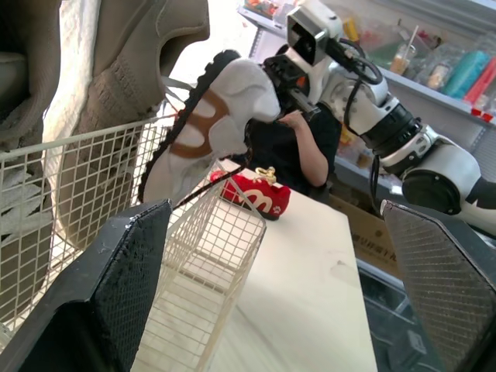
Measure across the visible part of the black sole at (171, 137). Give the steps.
True span ≈ 14.4 cm
Edge pixels: (138, 187), (230, 50)
Span in the image = sqrt((230 - 138)^2 + (187 - 50)^2) = 165 px
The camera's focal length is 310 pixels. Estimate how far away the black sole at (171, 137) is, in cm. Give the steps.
Depth = focal length * true span / span in the image = 310 * 14.4 / 165 = 27.1 cm
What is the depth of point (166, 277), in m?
0.349
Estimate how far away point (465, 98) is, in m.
1.385
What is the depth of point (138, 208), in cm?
8.6
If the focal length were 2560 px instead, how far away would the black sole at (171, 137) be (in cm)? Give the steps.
Depth = focal length * true span / span in the image = 2560 * 14.4 / 165 = 223.4 cm
